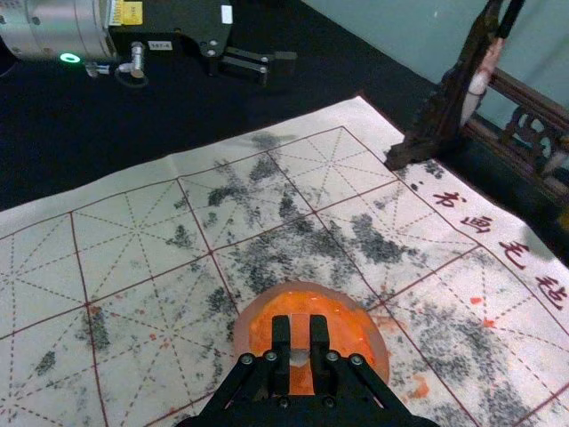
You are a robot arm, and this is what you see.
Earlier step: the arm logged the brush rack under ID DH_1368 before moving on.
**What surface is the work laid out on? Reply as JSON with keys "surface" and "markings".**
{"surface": "white calligraphy practice mat", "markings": "red grid with dashed guide lines"}

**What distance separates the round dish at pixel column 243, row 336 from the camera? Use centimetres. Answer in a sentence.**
Measured from the camera, the round dish at pixel column 243, row 336 is 22.9 centimetres away.

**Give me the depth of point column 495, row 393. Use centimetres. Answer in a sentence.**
Seen from the camera, point column 495, row 393 lies at a depth of 21.4 centimetres.

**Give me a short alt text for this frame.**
Gripper over an orange dish on a stained gridded mat

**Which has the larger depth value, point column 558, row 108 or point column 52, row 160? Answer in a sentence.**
Between point column 52, row 160 and point column 558, row 108, the one that lies farther from the camera is point column 52, row 160.

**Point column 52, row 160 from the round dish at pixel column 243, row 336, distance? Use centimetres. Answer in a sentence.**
The straight-line distance between point column 52, row 160 and the round dish at pixel column 243, row 336 is 28.5 centimetres.

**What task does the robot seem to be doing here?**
Probably a calligraphy or painting task

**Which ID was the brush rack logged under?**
DH_1368

